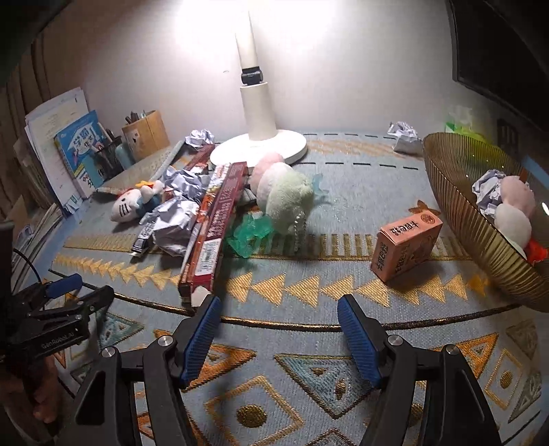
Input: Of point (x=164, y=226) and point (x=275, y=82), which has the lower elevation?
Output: Point (x=164, y=226).
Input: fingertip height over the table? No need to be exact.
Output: 2cm.
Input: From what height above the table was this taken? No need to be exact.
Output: 14cm.
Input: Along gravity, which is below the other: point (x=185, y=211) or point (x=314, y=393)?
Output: Point (x=314, y=393).
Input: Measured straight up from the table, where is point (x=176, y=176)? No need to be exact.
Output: 5cm.
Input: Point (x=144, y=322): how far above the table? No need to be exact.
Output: 0cm.
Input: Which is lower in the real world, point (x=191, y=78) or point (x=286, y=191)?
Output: Point (x=286, y=191).
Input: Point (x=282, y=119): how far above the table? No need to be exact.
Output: 3cm.
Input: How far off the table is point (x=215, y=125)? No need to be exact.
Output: 4cm.
